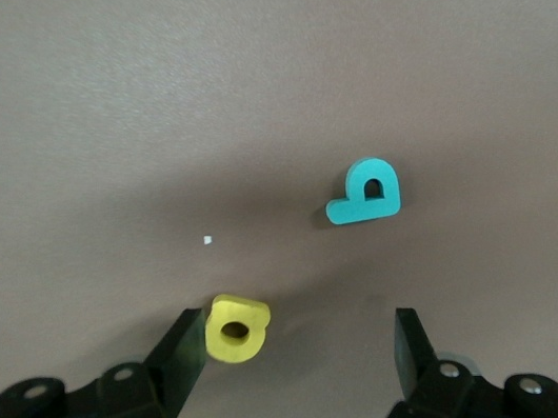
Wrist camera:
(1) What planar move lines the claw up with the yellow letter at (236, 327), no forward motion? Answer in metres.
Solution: 0.028 meters left; 0.006 meters down
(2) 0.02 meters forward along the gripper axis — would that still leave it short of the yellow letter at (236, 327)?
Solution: Nope
